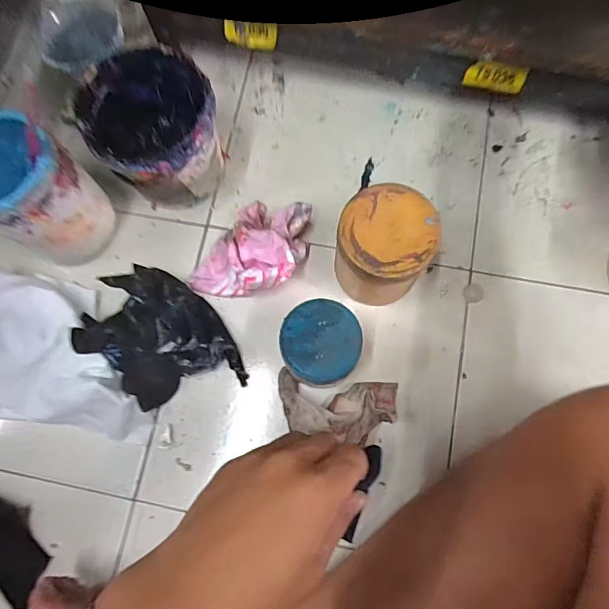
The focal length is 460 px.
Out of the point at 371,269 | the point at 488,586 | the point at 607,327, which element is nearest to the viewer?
the point at 488,586

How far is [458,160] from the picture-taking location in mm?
540

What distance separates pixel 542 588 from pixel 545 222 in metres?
0.369

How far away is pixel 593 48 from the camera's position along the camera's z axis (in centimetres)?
47.7

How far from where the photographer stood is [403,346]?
1.610 feet

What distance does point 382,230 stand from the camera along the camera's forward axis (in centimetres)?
40.8

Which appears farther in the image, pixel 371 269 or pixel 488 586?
pixel 371 269

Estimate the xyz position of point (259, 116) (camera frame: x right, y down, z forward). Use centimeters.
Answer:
(-5.5, -23.1, 56.7)

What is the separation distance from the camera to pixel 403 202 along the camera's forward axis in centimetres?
41.3

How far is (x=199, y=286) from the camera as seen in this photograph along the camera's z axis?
49.9 cm

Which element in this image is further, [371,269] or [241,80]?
[241,80]

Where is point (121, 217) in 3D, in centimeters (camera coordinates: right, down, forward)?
(-21.2, -10.0, 53.4)

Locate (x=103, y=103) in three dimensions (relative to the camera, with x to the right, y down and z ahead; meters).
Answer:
(-0.205, -0.206, 0.473)

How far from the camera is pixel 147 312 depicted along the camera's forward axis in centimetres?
47.0

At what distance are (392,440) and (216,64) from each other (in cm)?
50.4

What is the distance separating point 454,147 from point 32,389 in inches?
21.03

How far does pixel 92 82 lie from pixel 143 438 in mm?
356

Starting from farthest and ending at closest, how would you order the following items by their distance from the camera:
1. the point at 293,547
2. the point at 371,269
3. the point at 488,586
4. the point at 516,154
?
the point at 516,154 > the point at 371,269 > the point at 488,586 > the point at 293,547

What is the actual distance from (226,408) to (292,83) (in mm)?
398

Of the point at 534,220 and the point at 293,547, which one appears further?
the point at 534,220

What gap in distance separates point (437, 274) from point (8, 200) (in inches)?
16.41

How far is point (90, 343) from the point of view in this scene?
47.2 centimetres

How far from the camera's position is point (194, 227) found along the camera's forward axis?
53.0cm
